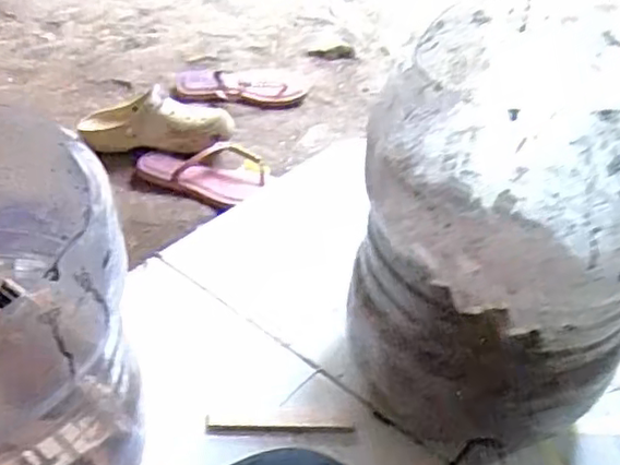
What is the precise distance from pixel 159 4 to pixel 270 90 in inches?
15.82

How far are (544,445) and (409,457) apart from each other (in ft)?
0.40

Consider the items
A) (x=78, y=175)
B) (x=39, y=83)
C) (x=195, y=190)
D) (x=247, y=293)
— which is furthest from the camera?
(x=39, y=83)

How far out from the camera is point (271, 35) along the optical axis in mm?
1326

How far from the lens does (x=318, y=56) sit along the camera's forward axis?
1.30m

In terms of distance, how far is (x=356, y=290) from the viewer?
61.7 centimetres

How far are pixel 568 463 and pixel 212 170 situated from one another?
2.013 ft

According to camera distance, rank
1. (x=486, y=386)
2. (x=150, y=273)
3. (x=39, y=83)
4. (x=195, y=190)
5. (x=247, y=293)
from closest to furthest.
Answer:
(x=486, y=386) < (x=150, y=273) < (x=247, y=293) < (x=195, y=190) < (x=39, y=83)

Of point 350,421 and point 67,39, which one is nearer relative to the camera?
point 350,421

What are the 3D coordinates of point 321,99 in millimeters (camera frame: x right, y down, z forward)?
(19, -229, 1211)

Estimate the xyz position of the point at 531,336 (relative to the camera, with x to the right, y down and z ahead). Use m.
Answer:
(0.159, 0.075, 0.509)

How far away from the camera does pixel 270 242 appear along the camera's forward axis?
2.998ft

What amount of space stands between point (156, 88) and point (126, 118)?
0.214ft

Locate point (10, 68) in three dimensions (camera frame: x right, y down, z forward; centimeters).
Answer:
(-55.2, -30.2, 125.6)

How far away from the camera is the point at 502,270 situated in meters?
0.46

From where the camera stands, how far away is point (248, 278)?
90.5 cm

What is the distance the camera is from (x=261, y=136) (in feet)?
3.77

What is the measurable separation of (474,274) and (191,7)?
1.06 meters

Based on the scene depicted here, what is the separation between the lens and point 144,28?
1361 millimetres

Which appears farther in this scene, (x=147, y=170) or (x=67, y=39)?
(x=67, y=39)

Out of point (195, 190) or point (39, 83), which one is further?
point (39, 83)

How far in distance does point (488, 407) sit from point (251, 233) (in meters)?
0.43

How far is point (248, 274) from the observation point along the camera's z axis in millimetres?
904
